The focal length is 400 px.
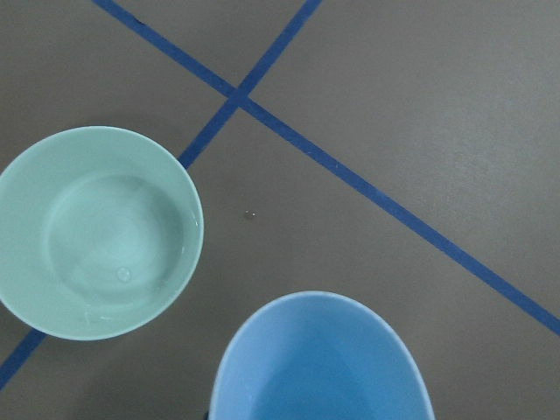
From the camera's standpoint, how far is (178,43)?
0.304 m

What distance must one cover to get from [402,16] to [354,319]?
0.902 feet

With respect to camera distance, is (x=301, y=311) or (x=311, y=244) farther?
(x=311, y=244)

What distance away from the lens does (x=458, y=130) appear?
305mm

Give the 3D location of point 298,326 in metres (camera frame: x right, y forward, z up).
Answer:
(0.007, 0.151, -0.044)

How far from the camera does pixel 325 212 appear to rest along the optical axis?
28.3 cm

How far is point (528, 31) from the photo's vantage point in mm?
330

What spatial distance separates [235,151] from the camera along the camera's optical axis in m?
0.289

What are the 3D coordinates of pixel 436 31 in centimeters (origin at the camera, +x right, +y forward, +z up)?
(12.5, 32.3, 14.2)

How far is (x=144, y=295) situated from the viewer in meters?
0.254

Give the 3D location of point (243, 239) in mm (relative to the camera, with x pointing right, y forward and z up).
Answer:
(-25, 275, -21)

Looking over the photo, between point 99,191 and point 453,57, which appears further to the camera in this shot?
point 453,57

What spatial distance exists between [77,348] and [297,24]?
0.278 m

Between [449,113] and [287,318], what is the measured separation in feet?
0.766

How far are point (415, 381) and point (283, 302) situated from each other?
0.050m

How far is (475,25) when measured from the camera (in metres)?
0.327

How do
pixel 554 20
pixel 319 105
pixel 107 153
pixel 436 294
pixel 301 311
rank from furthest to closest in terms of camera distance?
pixel 554 20
pixel 319 105
pixel 436 294
pixel 107 153
pixel 301 311

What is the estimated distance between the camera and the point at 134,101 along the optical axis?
292 millimetres

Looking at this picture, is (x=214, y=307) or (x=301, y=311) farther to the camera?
(x=214, y=307)

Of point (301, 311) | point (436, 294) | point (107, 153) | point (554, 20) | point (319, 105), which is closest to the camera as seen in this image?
point (301, 311)

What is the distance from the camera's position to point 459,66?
1.043 feet

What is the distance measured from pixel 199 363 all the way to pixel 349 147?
0.591 ft

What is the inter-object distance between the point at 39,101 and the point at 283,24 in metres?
0.188
